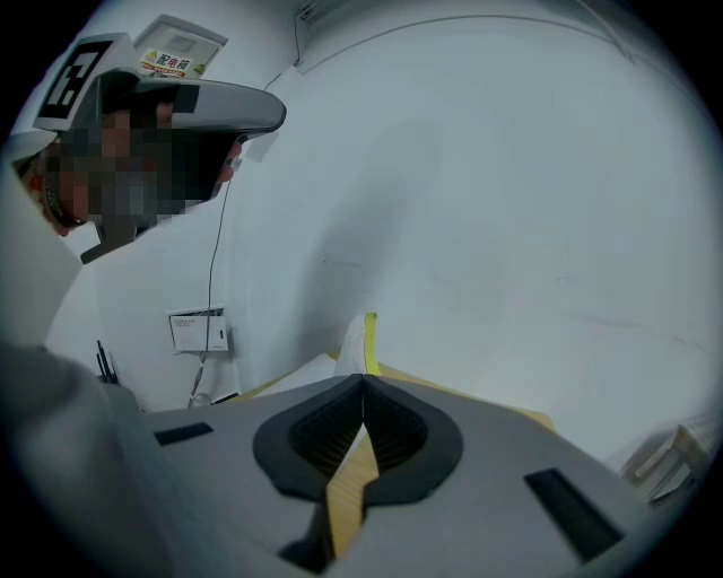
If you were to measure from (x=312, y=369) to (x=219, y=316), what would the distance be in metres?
0.717

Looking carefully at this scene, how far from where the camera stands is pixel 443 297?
1.210 feet

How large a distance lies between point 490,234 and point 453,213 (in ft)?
0.305

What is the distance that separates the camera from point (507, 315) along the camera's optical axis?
0.298 m

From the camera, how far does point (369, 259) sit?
457 mm

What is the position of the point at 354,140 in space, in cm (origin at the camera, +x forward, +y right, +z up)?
(44.8, -2.9, 48.2)

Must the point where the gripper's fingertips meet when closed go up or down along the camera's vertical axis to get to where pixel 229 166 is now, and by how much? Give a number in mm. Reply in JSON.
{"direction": "up", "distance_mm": 160}

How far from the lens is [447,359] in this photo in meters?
0.371

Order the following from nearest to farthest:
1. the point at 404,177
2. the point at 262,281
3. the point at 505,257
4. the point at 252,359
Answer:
the point at 505,257, the point at 404,177, the point at 262,281, the point at 252,359

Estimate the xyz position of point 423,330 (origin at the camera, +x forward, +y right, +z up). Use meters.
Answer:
(0.398, 0.147, -0.100)

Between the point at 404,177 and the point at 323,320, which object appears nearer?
the point at 404,177

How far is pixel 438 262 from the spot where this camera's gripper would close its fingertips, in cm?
33.7

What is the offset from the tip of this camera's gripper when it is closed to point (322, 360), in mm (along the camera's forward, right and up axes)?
(280, -90, -119)

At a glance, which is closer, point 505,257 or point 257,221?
point 505,257

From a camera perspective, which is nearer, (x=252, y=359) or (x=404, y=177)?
(x=404, y=177)

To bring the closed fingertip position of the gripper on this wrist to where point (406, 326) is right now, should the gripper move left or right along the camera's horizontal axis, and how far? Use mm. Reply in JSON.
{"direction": "right", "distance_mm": 116}

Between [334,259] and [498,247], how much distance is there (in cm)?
43.2

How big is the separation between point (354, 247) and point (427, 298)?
24.5cm

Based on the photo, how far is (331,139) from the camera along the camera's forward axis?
492 mm

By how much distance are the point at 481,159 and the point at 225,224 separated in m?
1.104

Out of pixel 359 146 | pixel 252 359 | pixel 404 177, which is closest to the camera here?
pixel 404 177

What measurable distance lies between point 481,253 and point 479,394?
1.103 feet

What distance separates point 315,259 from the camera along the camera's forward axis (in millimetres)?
559

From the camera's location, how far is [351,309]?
0.500m

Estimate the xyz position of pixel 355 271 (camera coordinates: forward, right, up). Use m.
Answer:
(0.483, -0.022, 0.051)

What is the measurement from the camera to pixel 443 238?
357 millimetres

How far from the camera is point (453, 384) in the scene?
0.363 m
